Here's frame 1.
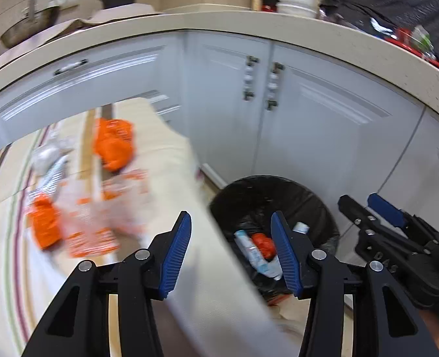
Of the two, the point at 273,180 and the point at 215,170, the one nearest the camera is the point at 273,180.
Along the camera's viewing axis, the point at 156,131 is 0.281 m out.
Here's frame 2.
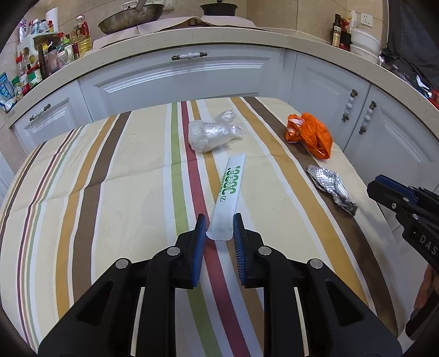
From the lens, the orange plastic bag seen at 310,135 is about 0.199 m away.
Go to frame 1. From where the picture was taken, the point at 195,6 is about 0.609 m away.
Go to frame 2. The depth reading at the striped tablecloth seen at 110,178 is 0.190 m.
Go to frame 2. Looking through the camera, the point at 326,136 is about 0.193 m away.
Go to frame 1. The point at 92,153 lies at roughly 0.242 m from the camera.
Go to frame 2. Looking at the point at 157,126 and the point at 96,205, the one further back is the point at 157,126.
